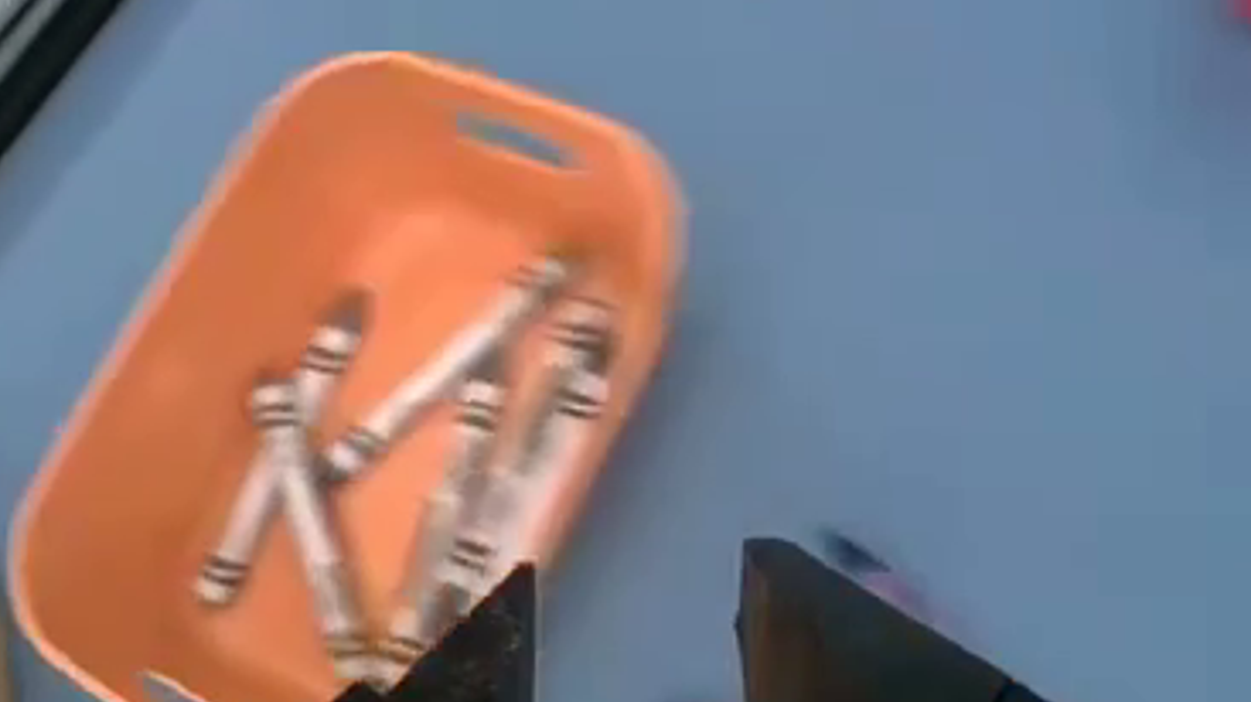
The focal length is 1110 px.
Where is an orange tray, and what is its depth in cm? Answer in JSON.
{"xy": [366, 410], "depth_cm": 29.2}
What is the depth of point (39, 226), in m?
0.342
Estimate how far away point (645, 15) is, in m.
0.314
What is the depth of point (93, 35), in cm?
36.0
